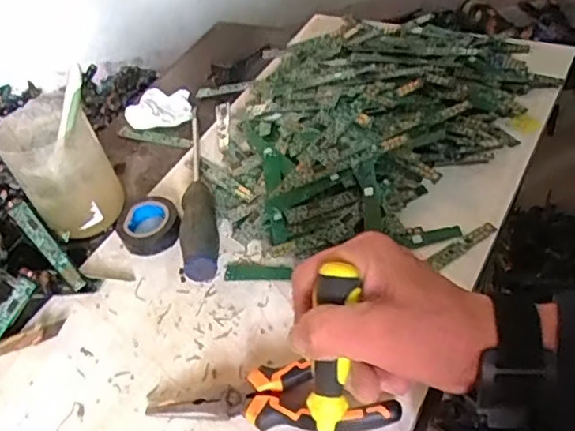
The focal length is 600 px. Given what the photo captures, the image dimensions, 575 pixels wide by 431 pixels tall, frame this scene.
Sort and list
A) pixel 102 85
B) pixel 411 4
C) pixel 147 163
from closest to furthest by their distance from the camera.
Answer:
pixel 147 163, pixel 411 4, pixel 102 85

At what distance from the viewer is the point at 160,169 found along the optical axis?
0.581 metres

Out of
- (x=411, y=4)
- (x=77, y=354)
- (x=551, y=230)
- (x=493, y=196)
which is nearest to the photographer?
(x=77, y=354)

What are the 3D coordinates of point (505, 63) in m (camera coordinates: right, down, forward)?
(0.205, -0.143, 0.566)

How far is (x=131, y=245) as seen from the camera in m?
0.487

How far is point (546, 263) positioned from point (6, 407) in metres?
0.696

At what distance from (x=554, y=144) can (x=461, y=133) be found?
598 mm

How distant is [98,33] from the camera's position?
1259mm

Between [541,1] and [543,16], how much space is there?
0.033 m

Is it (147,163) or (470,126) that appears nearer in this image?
(470,126)

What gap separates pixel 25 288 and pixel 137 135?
215 millimetres

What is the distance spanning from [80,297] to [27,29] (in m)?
0.984

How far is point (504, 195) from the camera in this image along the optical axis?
0.481 metres

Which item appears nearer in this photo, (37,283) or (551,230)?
(37,283)

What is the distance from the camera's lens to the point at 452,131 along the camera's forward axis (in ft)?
1.656

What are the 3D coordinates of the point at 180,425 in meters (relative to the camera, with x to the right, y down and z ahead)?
(-0.068, 0.134, 0.382)

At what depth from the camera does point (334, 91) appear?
528mm

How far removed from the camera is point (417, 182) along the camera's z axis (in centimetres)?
48.7

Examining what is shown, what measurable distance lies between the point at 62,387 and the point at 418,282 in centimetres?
26.3

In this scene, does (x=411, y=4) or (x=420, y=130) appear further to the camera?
(x=411, y=4)

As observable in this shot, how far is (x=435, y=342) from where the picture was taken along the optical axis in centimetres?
28.1

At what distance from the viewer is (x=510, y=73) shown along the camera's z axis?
55.1 centimetres

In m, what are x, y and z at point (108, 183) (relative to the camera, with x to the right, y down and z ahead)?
(-0.154, -0.027, 0.517)
